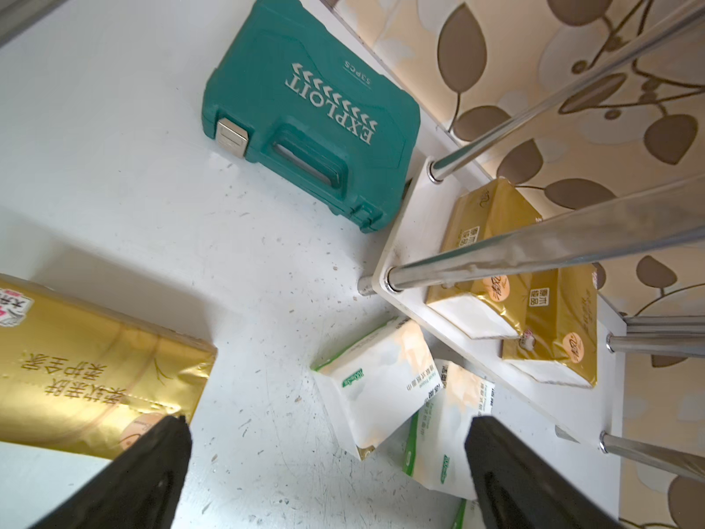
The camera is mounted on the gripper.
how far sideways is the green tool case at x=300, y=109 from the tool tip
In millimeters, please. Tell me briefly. Best guess: 32 millimetres to the left.
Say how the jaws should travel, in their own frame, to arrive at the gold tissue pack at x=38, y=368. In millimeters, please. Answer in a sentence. It's 182 millimetres to the left, 50 millimetres down and 75 millimetres forward.
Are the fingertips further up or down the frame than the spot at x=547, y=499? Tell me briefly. In the frame, the fingertips appear further up.
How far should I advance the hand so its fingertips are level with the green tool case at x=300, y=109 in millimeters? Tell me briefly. 302 millimetres from the fingertips.
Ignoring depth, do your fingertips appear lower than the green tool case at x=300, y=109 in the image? Yes.
